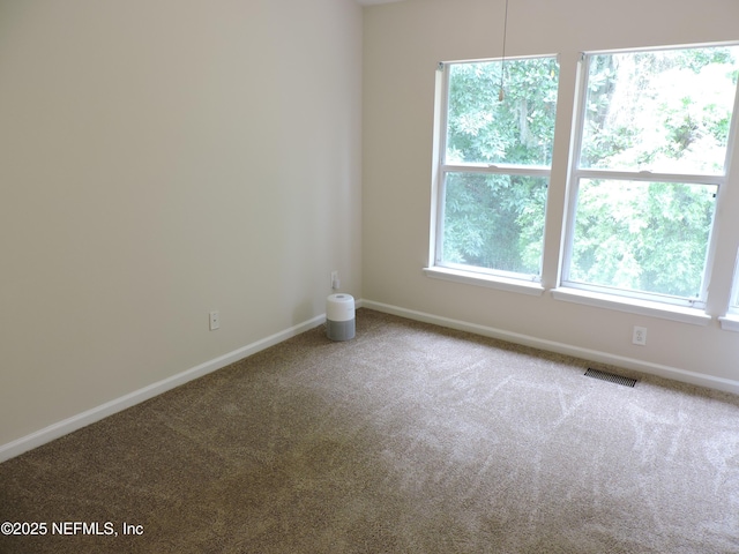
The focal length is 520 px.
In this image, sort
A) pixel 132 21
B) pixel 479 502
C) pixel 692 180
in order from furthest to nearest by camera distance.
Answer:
pixel 692 180 > pixel 132 21 > pixel 479 502

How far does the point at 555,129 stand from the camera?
10.9 ft

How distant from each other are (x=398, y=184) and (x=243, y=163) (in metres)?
1.33

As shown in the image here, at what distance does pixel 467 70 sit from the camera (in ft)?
12.1

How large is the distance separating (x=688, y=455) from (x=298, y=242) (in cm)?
262

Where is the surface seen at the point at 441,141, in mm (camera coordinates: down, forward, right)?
(-1013, 3887, 539)

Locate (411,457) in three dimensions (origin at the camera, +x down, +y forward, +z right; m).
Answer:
(0.84, 2.41, 0.19)

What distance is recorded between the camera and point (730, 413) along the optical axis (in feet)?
9.23

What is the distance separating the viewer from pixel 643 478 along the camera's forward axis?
7.48 ft

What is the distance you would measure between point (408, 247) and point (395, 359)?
1.06 metres

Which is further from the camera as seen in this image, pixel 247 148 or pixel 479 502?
pixel 247 148

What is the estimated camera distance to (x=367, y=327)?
404cm

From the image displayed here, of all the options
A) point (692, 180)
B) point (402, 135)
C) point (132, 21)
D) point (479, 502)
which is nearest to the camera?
point (479, 502)

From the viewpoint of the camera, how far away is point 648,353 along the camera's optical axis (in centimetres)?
327

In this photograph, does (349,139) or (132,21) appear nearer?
(132,21)

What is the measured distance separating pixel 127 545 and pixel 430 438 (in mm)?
1368

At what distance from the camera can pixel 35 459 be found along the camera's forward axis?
2.34 m

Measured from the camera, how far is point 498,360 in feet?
11.3

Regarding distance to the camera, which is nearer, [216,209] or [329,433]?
[329,433]

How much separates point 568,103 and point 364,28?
169 cm

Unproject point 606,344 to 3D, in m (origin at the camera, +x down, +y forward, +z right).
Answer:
(0.44, 3.40, 1.55)

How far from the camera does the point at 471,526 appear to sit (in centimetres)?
199

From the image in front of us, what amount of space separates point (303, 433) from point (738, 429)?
7.27 feet
